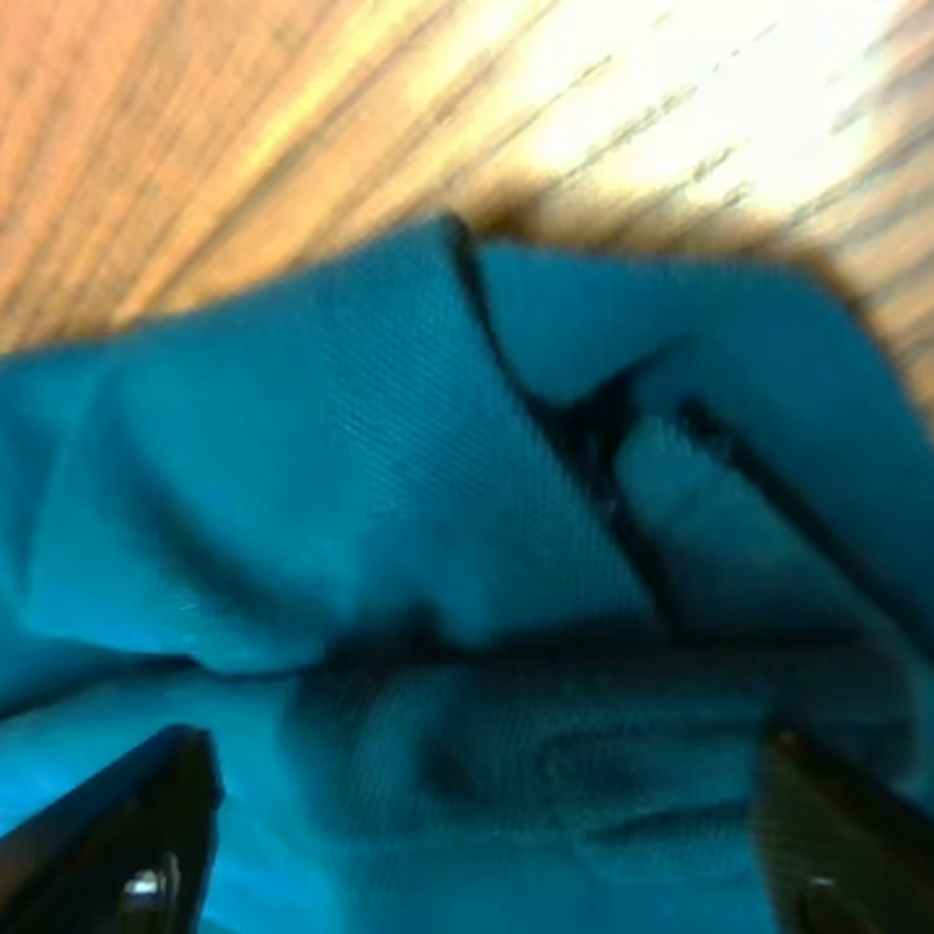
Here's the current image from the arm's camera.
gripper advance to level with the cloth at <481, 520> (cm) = 2
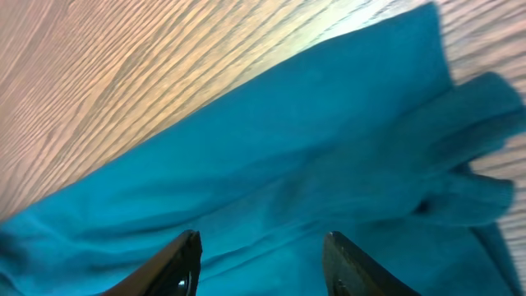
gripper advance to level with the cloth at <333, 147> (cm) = 9
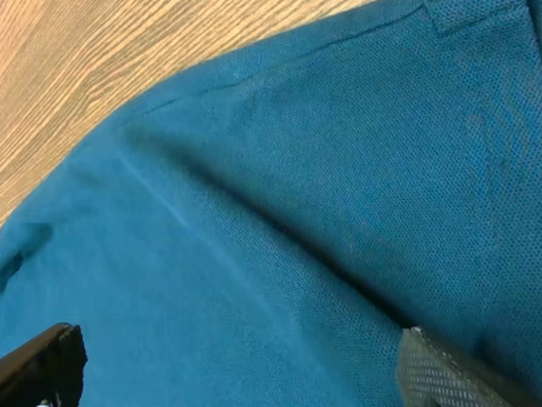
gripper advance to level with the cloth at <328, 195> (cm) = 8
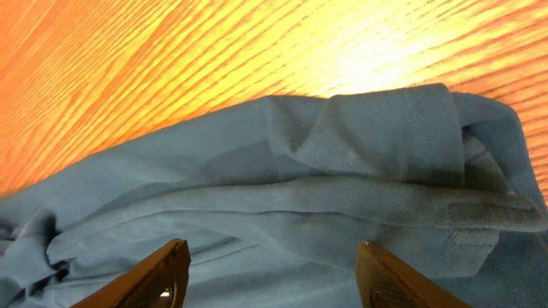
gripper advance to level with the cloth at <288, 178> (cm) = 11
